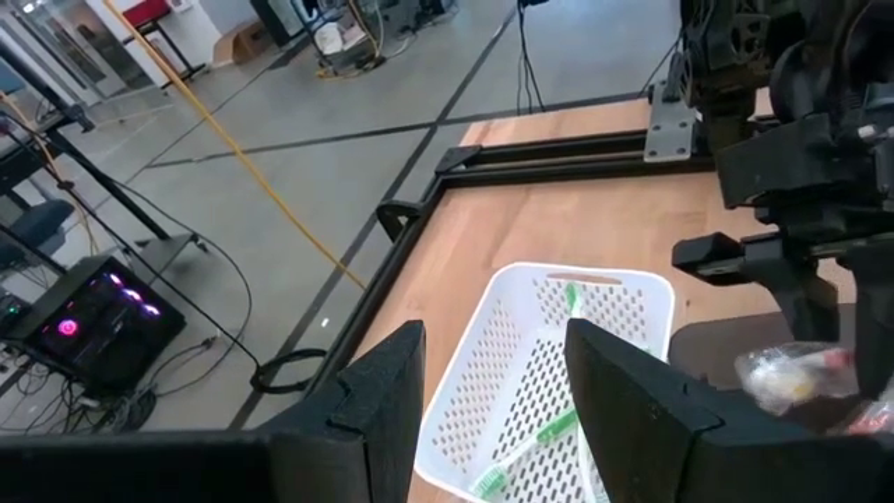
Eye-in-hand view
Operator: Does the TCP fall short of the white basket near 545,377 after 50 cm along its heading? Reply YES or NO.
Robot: NO.
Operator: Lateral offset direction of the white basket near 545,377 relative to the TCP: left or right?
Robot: Right.
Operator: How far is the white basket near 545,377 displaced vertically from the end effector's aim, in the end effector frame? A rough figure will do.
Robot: 18 cm down.
